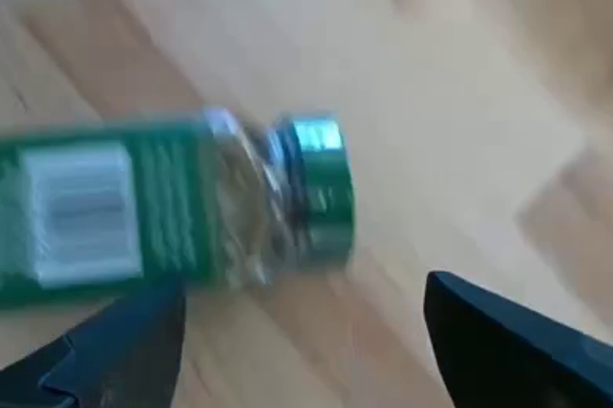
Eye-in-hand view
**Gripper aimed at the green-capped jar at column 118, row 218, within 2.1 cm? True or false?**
false

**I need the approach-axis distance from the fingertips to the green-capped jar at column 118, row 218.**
about 1.2 cm

